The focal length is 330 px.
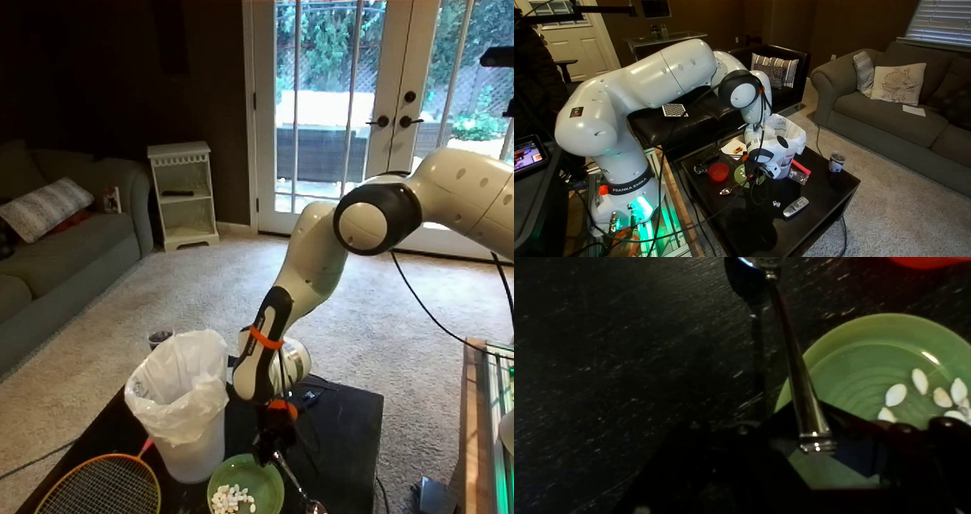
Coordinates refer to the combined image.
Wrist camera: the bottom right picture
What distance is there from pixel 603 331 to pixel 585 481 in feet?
0.318

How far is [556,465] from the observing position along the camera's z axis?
20.9 centimetres

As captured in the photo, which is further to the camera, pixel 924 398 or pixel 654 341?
pixel 924 398

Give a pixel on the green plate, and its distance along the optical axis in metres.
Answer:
(886, 324), 0.235 metres

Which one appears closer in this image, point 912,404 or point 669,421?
point 669,421

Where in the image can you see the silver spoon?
(788,328)

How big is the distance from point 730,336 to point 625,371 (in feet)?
0.244

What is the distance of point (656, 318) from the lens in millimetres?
221

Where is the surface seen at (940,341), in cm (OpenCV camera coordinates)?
(14.9, -3.4, 24.6)

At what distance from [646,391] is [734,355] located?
6.4cm

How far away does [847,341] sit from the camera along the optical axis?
0.235 metres

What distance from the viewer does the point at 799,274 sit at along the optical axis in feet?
0.787

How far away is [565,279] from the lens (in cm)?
21.3

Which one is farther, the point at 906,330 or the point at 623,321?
the point at 906,330

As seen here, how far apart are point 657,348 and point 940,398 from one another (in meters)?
0.215

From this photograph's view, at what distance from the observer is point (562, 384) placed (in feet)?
0.690

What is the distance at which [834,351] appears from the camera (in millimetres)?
235

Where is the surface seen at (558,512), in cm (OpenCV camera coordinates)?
(-11.4, 7.9, 20.8)

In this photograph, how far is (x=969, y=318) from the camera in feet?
0.858
